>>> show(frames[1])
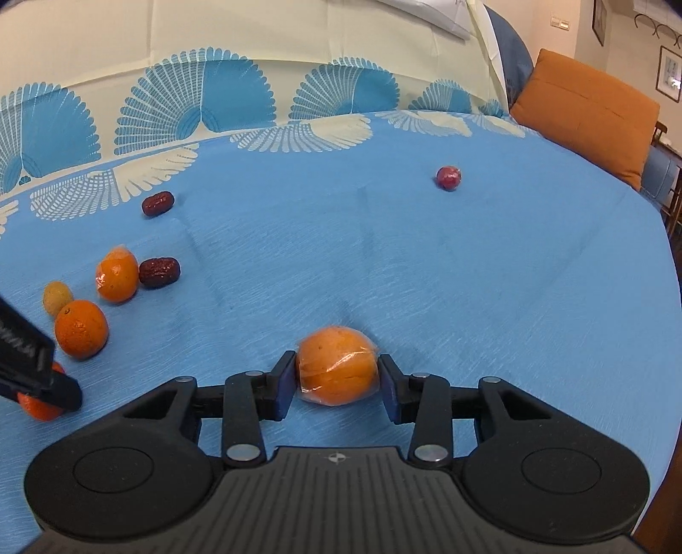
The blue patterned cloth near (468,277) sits 227 mm from the camera.
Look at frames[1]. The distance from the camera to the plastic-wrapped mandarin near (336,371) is 121 mm.
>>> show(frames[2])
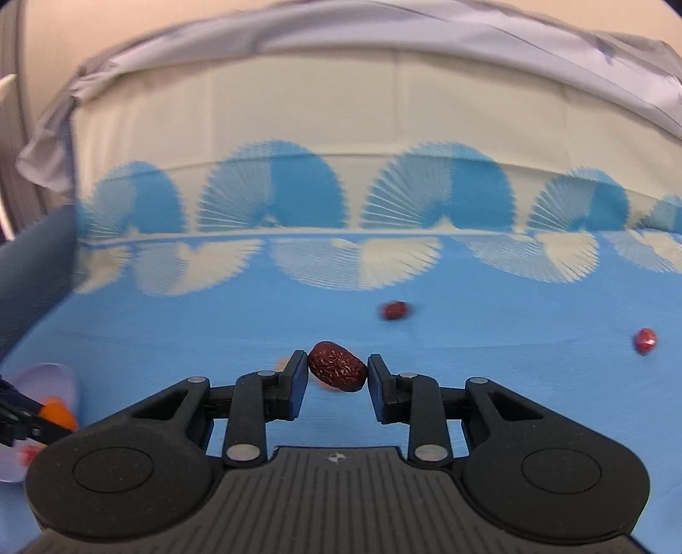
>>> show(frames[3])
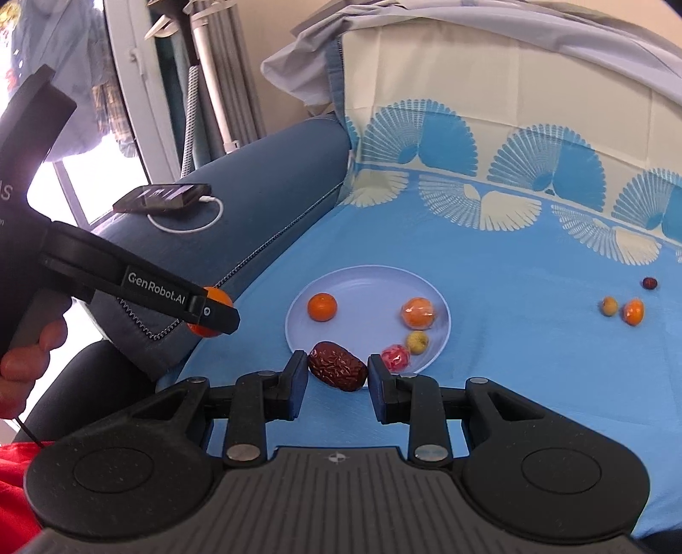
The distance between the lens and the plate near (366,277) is 455 mm.
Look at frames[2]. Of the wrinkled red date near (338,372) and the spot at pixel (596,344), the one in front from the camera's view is the wrinkled red date near (338,372).
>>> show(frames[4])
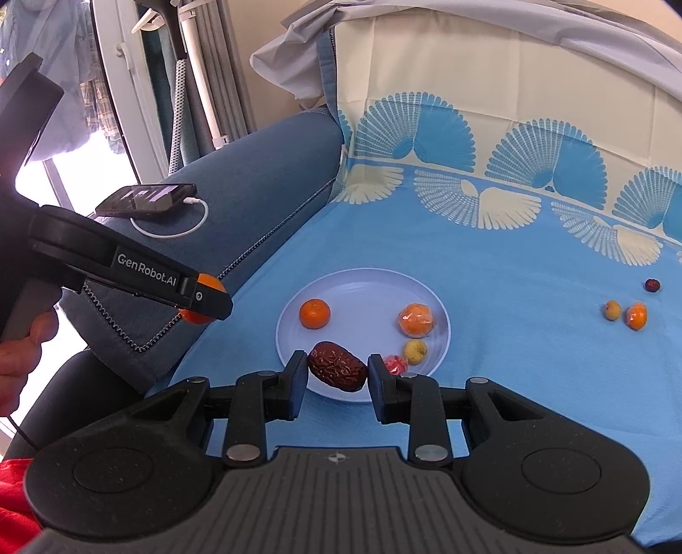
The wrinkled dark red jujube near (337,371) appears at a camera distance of 137 mm.
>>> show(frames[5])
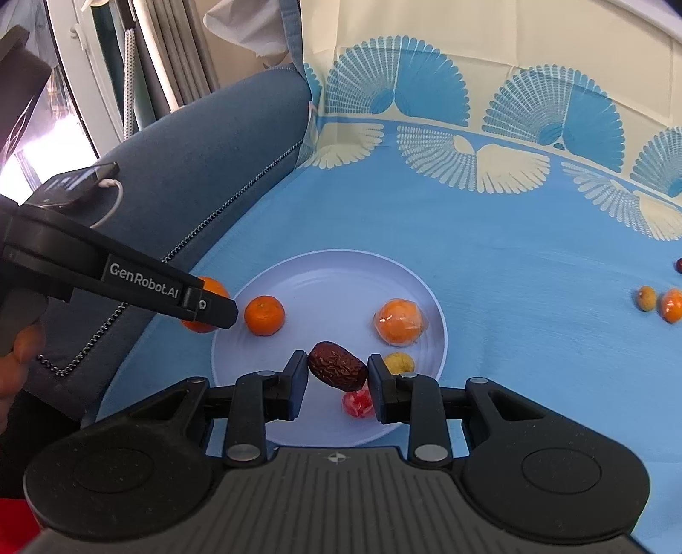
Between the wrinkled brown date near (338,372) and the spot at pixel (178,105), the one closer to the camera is the wrinkled brown date near (338,372).
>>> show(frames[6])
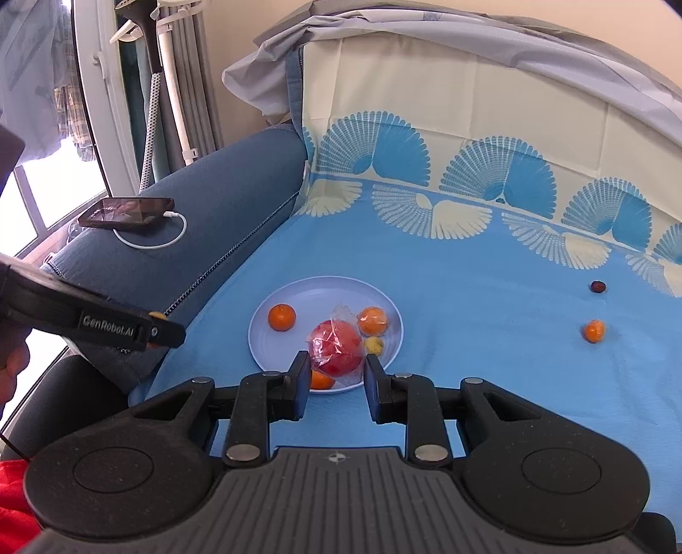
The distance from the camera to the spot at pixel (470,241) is 580 mm.
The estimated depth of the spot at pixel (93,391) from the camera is 293 mm.
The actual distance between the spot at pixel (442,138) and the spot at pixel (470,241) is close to 242 mm.
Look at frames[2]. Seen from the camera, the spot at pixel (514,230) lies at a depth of 508 mm.
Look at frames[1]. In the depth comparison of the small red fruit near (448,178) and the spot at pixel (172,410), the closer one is the spot at pixel (172,410).
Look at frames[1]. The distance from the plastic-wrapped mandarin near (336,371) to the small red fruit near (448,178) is 315 mm.
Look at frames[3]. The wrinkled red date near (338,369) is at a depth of 137 mm.
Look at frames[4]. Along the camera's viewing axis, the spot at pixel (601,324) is 325 mm out.
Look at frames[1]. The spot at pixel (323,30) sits 449 mm from the camera.
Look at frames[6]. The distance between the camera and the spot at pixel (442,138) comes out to 619 mm.
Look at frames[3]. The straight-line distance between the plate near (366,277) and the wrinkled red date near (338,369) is 323 mm.
